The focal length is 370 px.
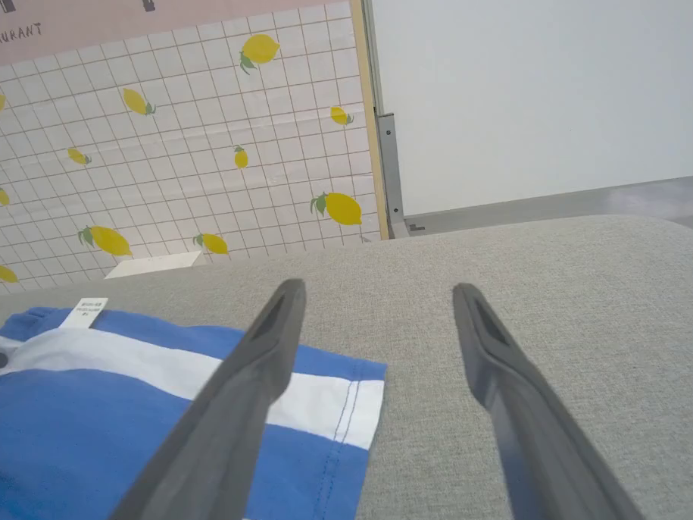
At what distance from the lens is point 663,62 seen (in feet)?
2.778

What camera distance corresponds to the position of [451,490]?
0.560 ft

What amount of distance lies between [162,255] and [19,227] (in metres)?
0.350

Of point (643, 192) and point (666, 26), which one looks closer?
point (666, 26)

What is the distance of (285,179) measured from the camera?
858mm

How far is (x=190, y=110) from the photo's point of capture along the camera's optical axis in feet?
2.593

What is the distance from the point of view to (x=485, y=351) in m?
0.081

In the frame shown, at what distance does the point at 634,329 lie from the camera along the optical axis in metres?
0.234

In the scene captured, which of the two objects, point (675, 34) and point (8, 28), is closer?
point (8, 28)

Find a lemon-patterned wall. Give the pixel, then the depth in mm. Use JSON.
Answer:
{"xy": [145, 136], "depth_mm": 820}

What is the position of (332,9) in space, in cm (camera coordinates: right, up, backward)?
(-2.6, 46.8, -69.2)

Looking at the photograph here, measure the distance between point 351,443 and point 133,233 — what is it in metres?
0.927

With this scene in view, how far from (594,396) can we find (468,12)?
89.4 cm

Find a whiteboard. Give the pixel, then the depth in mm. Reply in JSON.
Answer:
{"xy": [561, 83], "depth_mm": 884}

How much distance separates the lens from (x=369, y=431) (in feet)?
0.653

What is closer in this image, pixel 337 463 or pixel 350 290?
pixel 337 463

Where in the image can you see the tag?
(84, 312)

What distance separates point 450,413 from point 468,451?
23 millimetres

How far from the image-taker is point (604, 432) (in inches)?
7.07

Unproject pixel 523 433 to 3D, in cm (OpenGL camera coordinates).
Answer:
(3.1, -3.1, -6.4)
